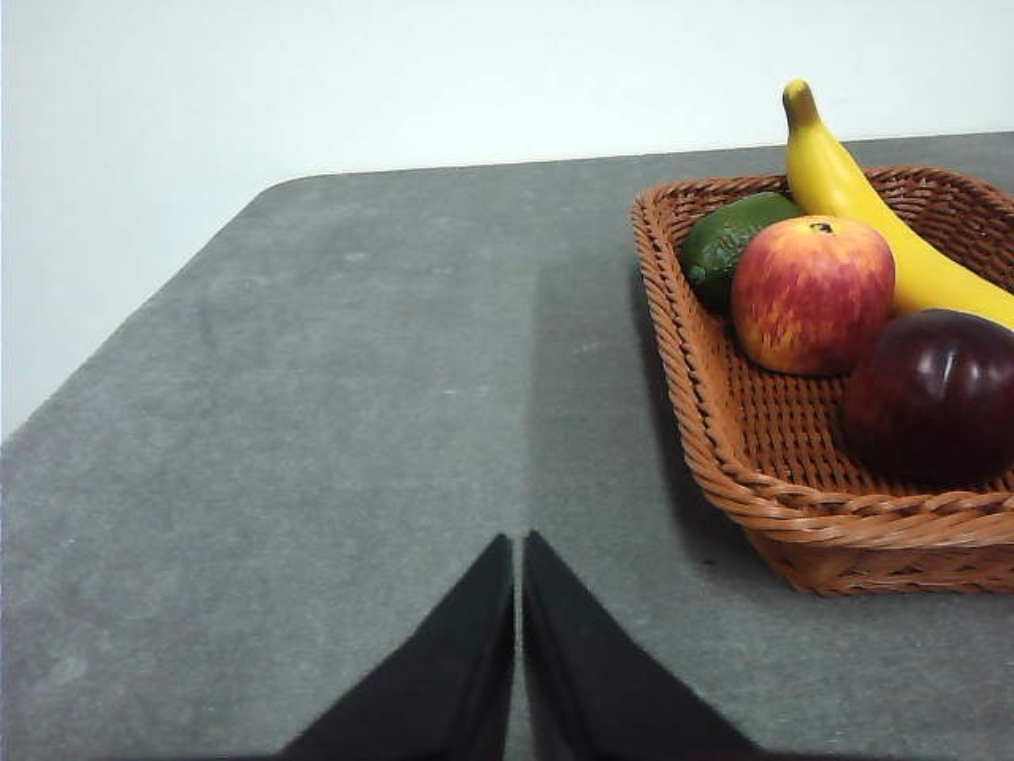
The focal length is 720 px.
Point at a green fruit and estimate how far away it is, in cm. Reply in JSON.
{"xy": [734, 238], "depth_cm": 36.8}
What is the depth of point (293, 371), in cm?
40.0
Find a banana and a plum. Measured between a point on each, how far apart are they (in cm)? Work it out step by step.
Banana: pixel (865, 206), depth ≈ 36.7 cm
Plum: pixel (935, 395), depth ≈ 24.3 cm
Difference across the image ≈ 10.0 cm
Depth difference = 36.7 − 24.3 = 12.4 cm
Total distance = √(difference across the image² + depth difference²) = √(10.0² + 12.4²) = 15.9 cm
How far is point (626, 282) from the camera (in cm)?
46.4
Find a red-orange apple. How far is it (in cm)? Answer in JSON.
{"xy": [810, 292], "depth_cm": 30.8}
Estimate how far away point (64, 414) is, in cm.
37.9
